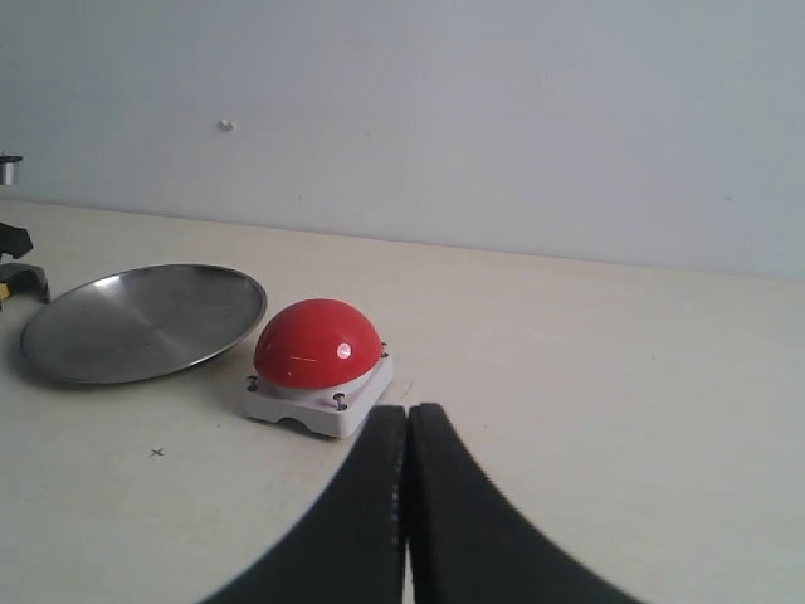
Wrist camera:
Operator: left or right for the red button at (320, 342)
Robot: left
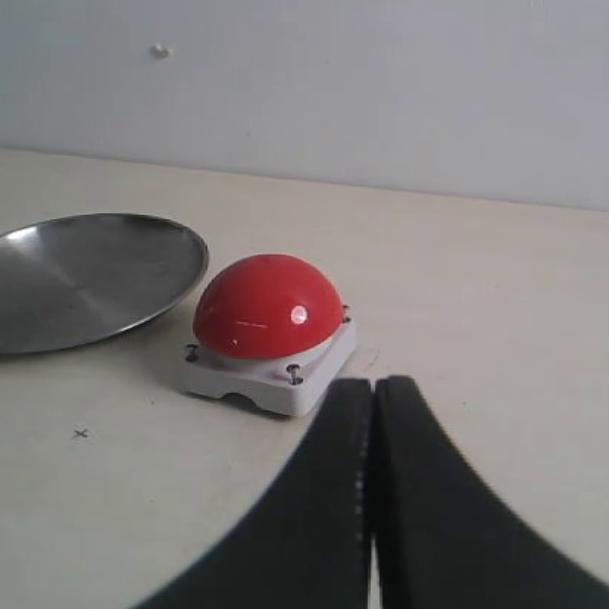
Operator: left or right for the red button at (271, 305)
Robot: left
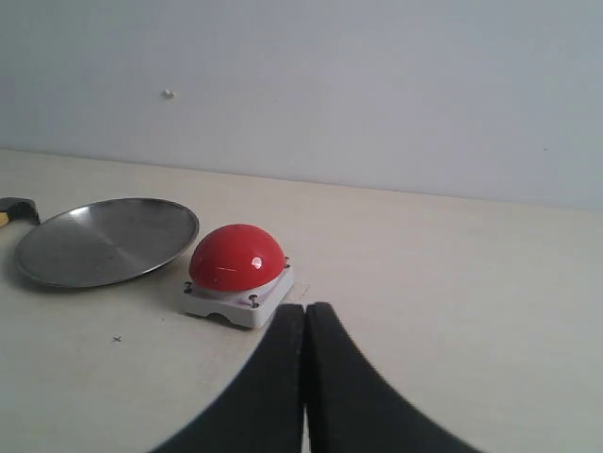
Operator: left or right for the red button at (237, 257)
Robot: left
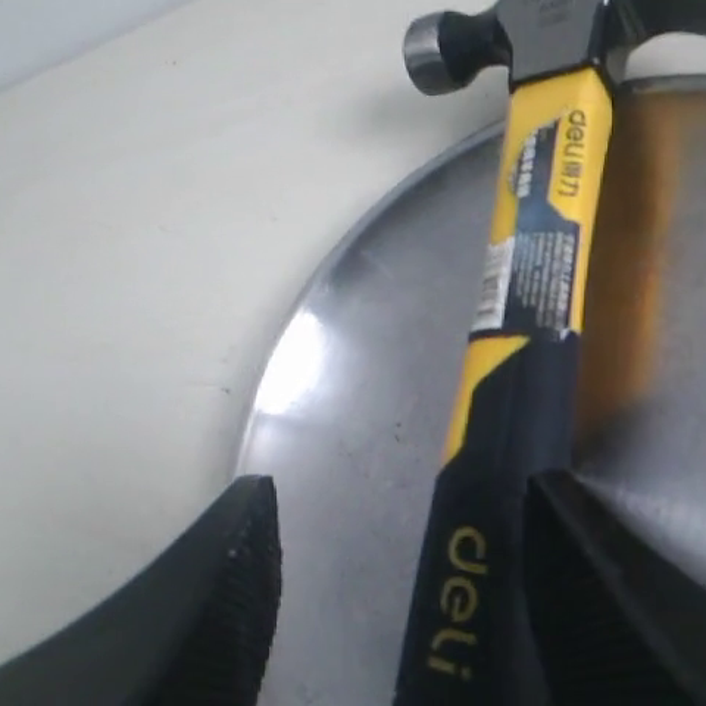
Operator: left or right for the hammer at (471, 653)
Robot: right
